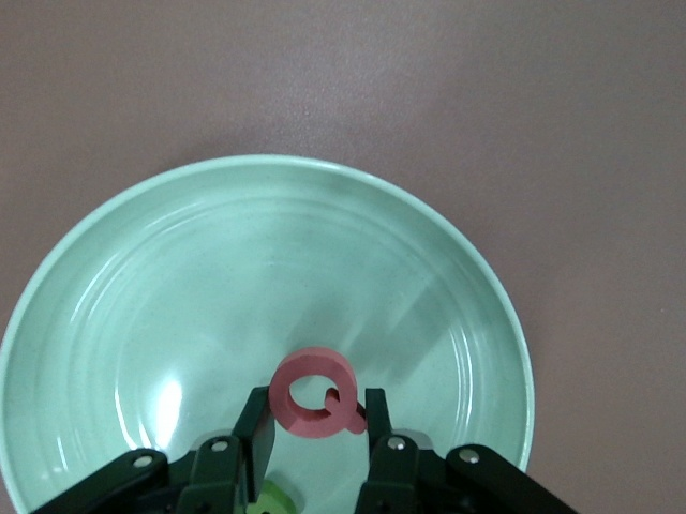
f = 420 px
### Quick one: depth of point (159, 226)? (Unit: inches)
Seen from the camera, point (159, 226) lies at a depth of 6.1 inches.

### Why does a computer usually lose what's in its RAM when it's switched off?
Ordinary RAM is volatile, so it needs constant power to hold its data.

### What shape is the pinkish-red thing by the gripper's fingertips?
It is shaped like a capital letter Q, a ring with a short tail.

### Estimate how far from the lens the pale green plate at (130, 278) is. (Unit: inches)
Looking through the camera, the pale green plate at (130, 278) is about 6.4 inches away.

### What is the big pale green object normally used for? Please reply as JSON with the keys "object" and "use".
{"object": "plate", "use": "serving and eating food"}

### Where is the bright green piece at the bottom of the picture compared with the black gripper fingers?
It is between the two black gripper fingers, near the bottom edge of the picture.

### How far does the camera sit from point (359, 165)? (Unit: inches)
From the lens, point (359, 165) is about 6.6 inches away.

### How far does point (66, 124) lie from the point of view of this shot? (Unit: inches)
The camera's distance to point (66, 124) comes out to 6.3 inches.

